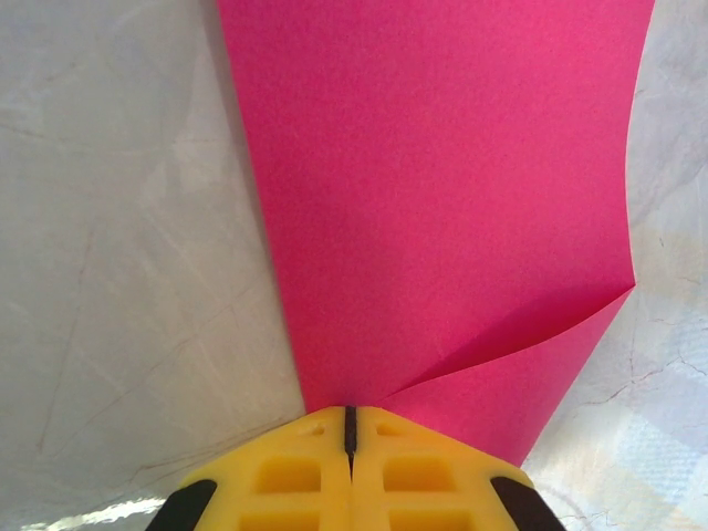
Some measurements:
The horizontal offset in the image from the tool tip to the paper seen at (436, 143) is 0.6 in to the right.
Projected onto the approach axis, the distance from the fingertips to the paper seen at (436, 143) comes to 0.5 in.
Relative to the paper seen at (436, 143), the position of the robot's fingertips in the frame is lower.
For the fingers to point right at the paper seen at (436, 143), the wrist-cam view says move up.
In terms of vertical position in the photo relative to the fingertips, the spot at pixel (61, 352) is further up.
